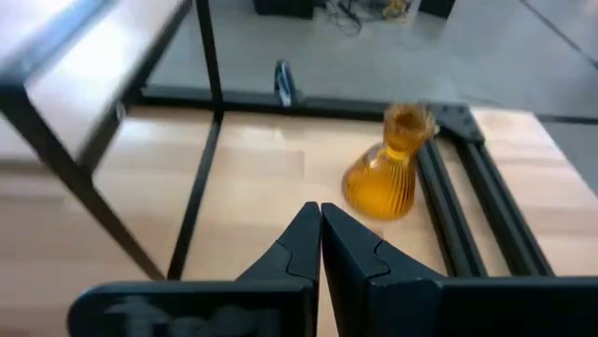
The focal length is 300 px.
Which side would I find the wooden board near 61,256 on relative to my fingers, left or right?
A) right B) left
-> B
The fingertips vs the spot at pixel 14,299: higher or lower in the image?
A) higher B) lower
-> A
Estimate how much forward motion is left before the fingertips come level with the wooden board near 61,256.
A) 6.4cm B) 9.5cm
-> B
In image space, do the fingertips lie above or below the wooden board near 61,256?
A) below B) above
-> B
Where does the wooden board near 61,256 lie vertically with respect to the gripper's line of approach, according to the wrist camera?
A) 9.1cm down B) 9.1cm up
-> A
